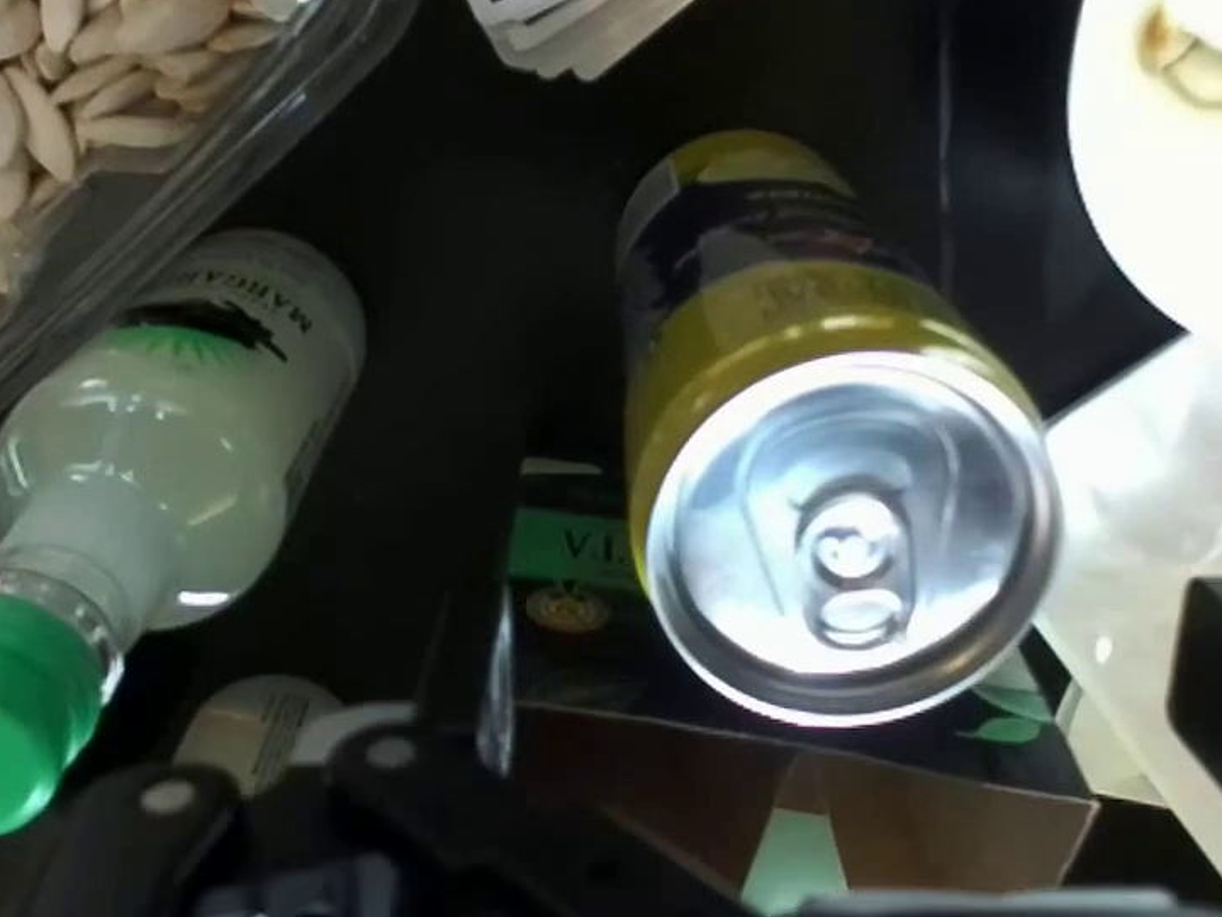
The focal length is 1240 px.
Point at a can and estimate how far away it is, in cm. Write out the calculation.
Pixel: (846, 500)
Endpoints: (624, 437), (1036, 415)
Apparent size = √((1036 - 624)² + (437 - 415)²) = 413 px
True size ≈ 5.4 cm
Depth = focal length · true size / apparent size = 1240 · 5.4 / 413 = 16.2 cm
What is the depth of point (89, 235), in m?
0.231
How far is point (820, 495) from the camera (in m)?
0.159
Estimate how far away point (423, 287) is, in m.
0.295
